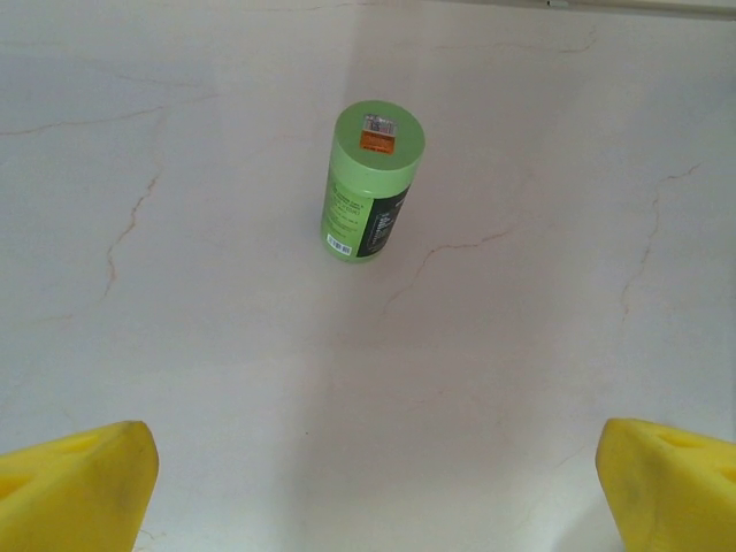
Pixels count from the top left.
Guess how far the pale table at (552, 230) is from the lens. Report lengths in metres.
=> 0.360 m
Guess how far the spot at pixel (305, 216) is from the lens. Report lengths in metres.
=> 0.327 m
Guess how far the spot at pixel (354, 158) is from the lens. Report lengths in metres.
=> 0.227 m
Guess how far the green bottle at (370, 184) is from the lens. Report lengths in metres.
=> 0.235 m
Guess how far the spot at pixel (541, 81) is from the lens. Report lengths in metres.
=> 0.432 m
